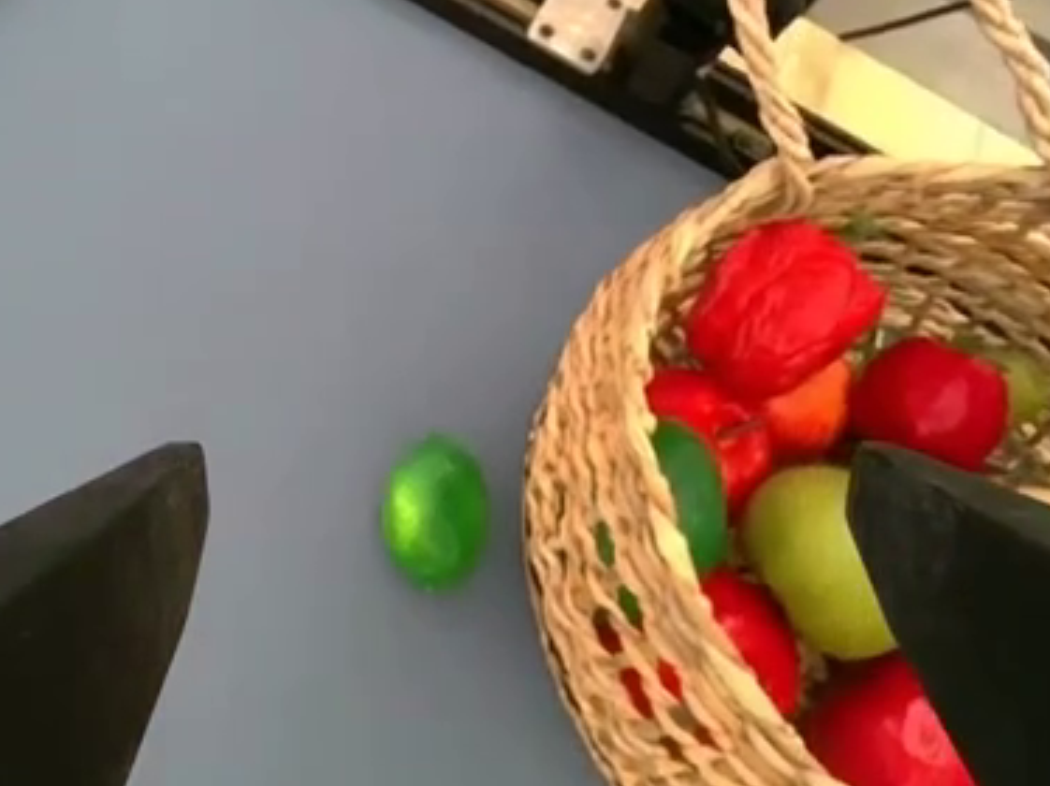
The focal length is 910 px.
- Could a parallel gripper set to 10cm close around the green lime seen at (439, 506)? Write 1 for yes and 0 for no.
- 1
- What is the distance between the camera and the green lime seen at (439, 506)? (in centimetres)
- around 40.8cm
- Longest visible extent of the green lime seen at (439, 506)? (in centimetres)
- around 6.9cm
